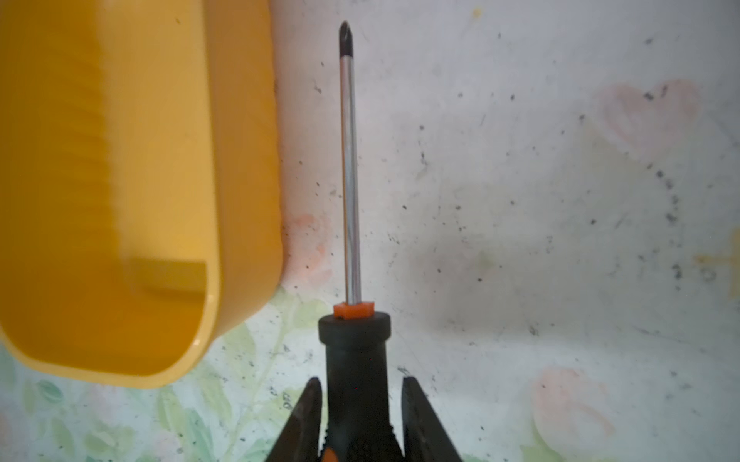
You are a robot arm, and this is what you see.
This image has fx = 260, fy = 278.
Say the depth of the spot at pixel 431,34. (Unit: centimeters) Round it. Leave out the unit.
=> 13
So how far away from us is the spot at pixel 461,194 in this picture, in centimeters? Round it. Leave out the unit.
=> 13
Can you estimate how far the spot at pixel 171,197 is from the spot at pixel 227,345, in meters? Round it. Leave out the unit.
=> 0.10
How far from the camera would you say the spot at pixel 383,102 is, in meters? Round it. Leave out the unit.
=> 0.14
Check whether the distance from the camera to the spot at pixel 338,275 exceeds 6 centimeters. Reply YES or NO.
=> YES
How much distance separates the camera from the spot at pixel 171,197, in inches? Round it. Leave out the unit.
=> 7
